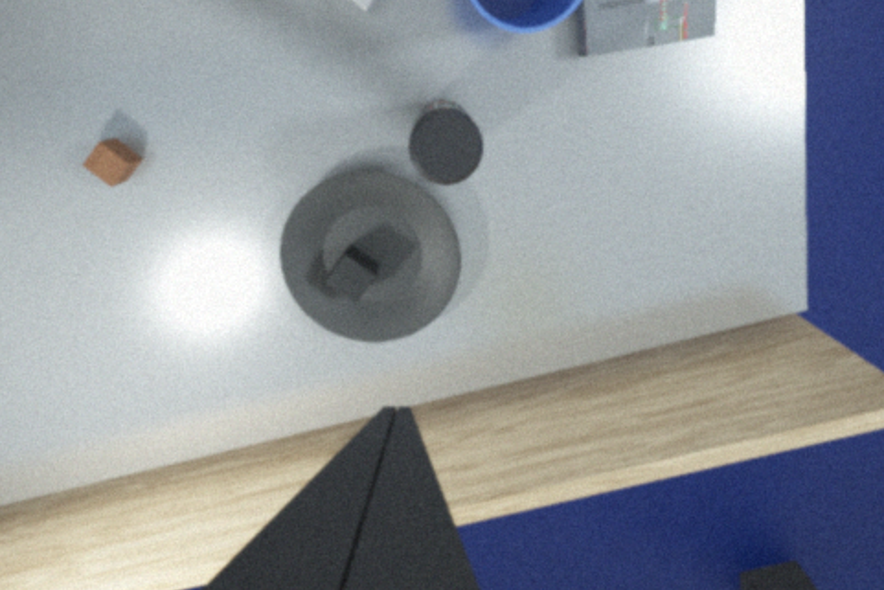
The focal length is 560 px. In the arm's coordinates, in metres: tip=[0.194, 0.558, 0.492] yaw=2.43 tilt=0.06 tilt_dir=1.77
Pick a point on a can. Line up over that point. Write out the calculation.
Can: pixel (445, 144)
Where the gripper would land: (423, 157)
Gap right in the picture ~ 0.018 m
Gap up in the picture ~ 0.028 m
Picture right, in the arm's axes = (cos(yaw), sin(yaw)) = (cos(2.43), sin(2.43)) = (-0.757, 0.653)
Picture up, in the arm's axes = (-sin(yaw), cos(yaw)) = (-0.653, -0.757)
Move = gap right * picture right + gap up * picture up = 0.018 * (-0.757, 0.653) + 0.028 * (-0.653, -0.757) = (-0.032, -0.009) m
New position = tip + move = (0.194, 0.558) + (-0.032, -0.009) = (0.162, 0.549) m
Distance to move = sqrt((-0.032)**2 + (-0.009)**2) = 0.033 m
Lined up before moving (within 0.02 m)? 0.033 >= 0.02, so no
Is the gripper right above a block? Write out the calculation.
Block: pixel (353, 272)
Where the gripper would land: (423, 157)
Gap right in the picture ~ -0.066 m
Gap up in the picture ~ -0.099 m
Picture right, in the arm's axes = (cos(yaw), sin(yaw)) = (cos(2.43), sin(2.43)) = (-0.757, 0.653)
Picture up, in the arm's axes = (-sin(yaw), cos(yaw)) = (-0.653, -0.757)
Move = gap right * picture right + gap up * picture up = -0.066 * (-0.757, 0.653) + (-0.099) * (-0.653, -0.757) = (0.115, 0.032) m
New position = tip + move = (0.194, 0.558) + (0.115, 0.032) = (0.309, 0.590) m
Distance to move = sqrt(0.115**2 + 0.032**2) = 0.119 m
Lined up (within 0.02 m)? 0.119 >= 0.02, so no
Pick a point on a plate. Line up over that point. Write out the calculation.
Plate: pixel (385, 236)
Where the gripper would land: (423, 157)
Gap right in the picture ~ -0.039 m
Gap up in the picture ~ -0.074 m
Picture right, in the arm's axes = (cos(yaw), sin(yaw)) = (cos(2.43), sin(2.43)) = (-0.757, 0.653)
Picture up, in the arm's axes = (-sin(yaw), cos(yaw)) = (-0.653, -0.757)
Move = gap right * picture right + gap up * picture up = -0.039 * (-0.757, 0.653) + (-0.074) * (-0.653, -0.757) = (0.078, 0.031) m
New position = tip + move = (0.194, 0.558) + (0.078, 0.031) = (0.272, 0.589) m
Distance to move = sqrt(0.078**2 + 0.031**2) = 0.084 m
Lined up before moving (within 0.02 m)? 0.084 >= 0.02, so no
